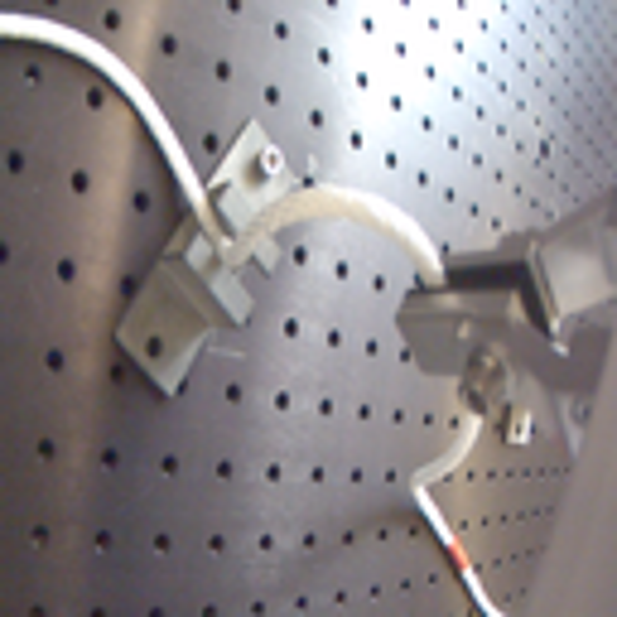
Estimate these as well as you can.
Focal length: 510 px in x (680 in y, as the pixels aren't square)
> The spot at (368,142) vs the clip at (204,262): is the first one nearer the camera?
no
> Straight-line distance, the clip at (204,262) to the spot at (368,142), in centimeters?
11.5 centimeters
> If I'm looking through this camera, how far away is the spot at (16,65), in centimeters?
15.1 centimeters
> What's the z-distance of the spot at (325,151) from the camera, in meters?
0.233 meters
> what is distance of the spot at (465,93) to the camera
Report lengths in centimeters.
29.7 centimeters
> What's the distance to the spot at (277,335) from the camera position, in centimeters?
22.0 centimeters
